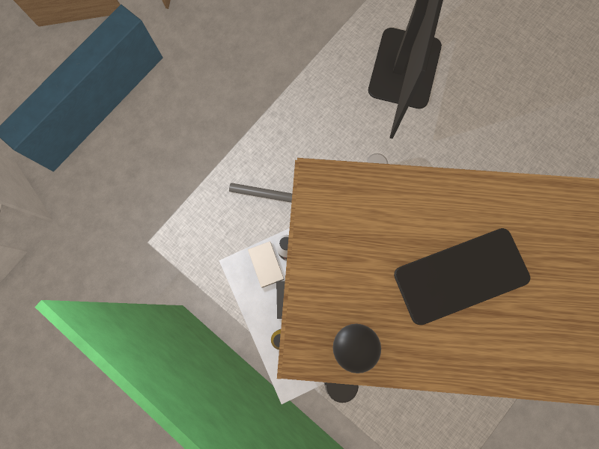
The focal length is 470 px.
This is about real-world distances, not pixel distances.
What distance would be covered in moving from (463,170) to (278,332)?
651 mm

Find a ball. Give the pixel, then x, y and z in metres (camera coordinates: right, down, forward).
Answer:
(356, 348), at (0.064, 0.139, 0.523)

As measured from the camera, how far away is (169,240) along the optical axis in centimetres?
123.5

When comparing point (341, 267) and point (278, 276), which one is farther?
point (278, 276)

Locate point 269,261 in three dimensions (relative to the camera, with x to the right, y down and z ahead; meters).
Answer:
(-0.076, 0.095, 1.192)

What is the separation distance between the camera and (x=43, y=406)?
2052 millimetres

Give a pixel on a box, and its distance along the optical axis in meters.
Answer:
(266,264), 1.190 meters

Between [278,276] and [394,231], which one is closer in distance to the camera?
[394,231]

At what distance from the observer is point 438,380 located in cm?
56.9

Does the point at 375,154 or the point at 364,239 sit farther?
the point at 375,154

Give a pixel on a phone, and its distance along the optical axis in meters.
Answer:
(461,276), 0.583 meters

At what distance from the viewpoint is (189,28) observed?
2374 mm

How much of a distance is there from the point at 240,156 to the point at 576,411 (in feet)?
6.022

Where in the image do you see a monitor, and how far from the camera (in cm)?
(394,70), 128.5 cm

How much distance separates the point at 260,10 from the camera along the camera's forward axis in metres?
2.385

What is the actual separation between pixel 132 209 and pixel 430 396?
1616 mm

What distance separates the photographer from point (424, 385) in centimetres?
56.8

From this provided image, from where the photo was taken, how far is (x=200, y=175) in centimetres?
223.2

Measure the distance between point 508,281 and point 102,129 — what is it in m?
2.167

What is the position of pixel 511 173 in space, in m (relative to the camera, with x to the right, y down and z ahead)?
(0.280, -0.067, 0.614)

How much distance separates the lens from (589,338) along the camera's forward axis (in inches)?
22.62
